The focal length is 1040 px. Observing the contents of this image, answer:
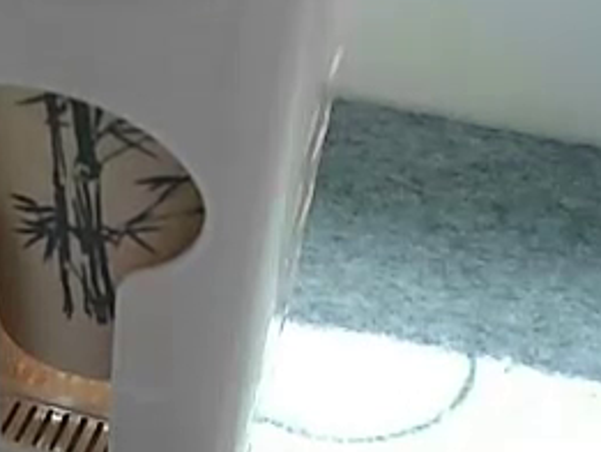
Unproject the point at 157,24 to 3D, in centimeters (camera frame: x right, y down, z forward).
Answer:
(-1.9, -2.6, 13.9)

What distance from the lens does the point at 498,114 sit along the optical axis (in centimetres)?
45.9

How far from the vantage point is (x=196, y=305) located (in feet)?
0.55

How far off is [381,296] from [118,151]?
0.20 meters

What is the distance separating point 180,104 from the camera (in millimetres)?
146

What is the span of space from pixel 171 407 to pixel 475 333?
0.571ft

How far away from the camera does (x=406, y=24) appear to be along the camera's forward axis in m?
0.44

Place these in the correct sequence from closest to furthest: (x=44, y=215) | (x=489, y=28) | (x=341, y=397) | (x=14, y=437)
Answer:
(x=44, y=215) < (x=14, y=437) < (x=341, y=397) < (x=489, y=28)

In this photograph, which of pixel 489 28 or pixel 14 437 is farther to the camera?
pixel 489 28

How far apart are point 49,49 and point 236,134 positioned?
28 mm

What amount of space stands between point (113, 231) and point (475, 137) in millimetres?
305

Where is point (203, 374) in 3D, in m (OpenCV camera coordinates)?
(-0.016, 0.025, 0.176)

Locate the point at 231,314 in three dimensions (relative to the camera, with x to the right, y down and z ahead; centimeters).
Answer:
(-1.1, 1.4, 16.9)

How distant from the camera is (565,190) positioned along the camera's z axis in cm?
42.0

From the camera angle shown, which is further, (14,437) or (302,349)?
(302,349)

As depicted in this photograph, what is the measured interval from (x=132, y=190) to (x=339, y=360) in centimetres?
16.7

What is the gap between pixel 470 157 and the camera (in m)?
0.43

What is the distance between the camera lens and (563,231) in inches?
15.54

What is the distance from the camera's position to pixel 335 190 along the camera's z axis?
396mm

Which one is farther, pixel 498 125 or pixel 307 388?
pixel 498 125

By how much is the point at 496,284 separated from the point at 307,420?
0.331 feet

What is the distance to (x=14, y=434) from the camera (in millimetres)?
193

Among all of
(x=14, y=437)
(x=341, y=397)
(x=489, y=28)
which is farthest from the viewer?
(x=489, y=28)
